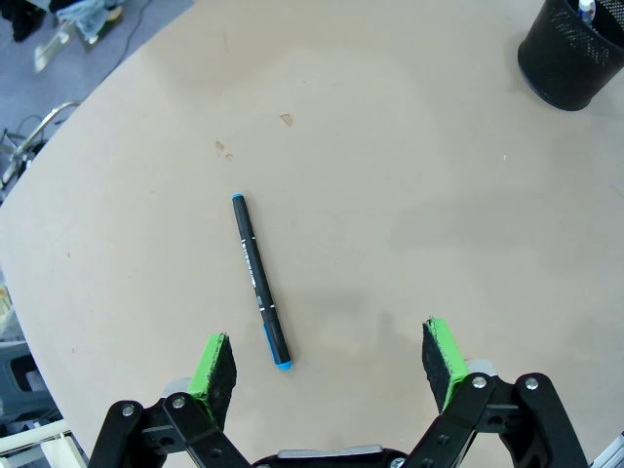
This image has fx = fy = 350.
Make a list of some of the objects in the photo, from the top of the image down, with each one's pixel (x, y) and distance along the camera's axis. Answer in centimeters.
- black mesh pen holder: [566, 60], 17.9 cm
- black marker pen: [275, 337], 23.8 cm

